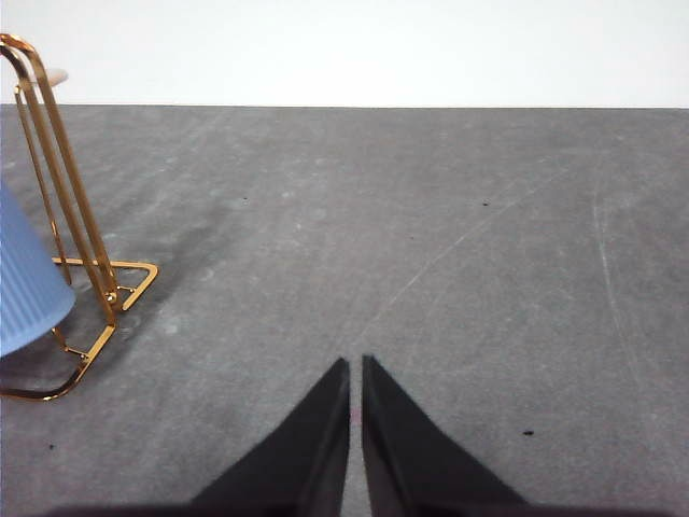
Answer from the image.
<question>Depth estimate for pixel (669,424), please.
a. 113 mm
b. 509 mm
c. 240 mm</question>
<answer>c</answer>
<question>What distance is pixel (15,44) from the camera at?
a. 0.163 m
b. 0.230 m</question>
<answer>b</answer>
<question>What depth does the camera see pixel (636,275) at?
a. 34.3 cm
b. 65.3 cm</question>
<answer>a</answer>
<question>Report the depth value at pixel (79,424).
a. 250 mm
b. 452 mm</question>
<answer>a</answer>
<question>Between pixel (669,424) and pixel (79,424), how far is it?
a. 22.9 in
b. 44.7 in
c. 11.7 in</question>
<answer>c</answer>
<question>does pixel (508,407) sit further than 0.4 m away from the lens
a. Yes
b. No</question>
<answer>b</answer>
